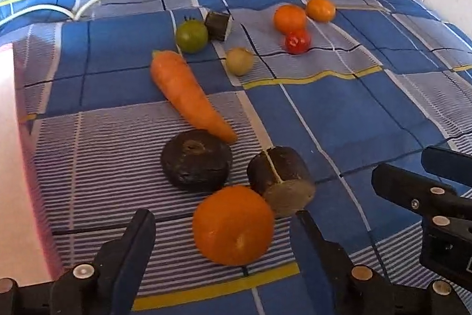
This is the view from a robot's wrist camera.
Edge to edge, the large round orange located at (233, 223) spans 4 cm.
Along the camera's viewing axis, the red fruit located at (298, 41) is 28 cm out.
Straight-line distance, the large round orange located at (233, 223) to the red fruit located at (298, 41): 22 cm.
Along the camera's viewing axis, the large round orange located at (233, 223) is 13 cm out.
